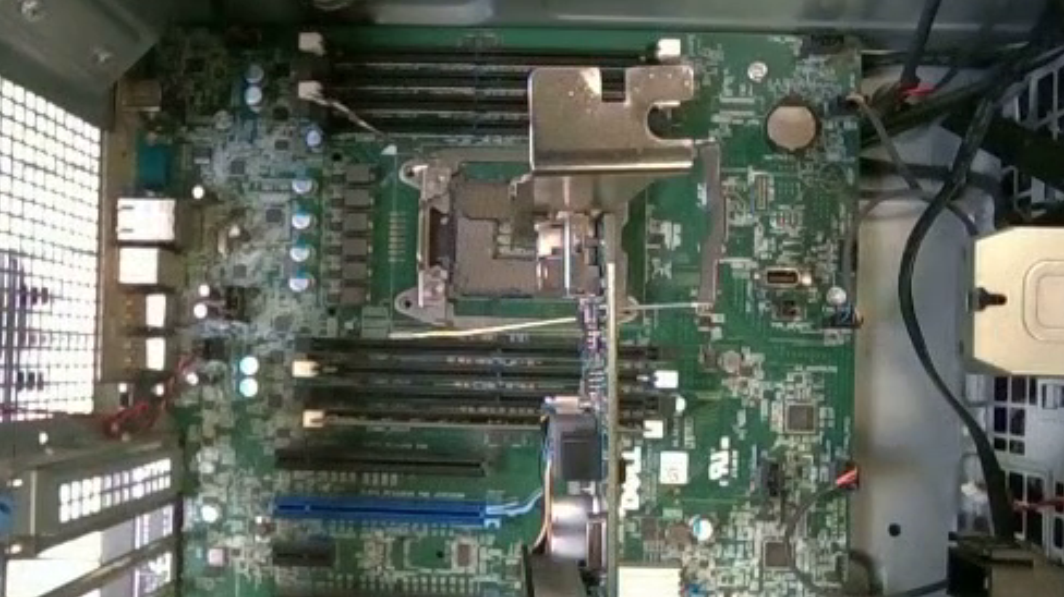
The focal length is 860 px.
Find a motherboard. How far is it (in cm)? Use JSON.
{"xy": [378, 336], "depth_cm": 36.5}
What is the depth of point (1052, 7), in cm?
32.0
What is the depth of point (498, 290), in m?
0.360
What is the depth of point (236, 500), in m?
0.369
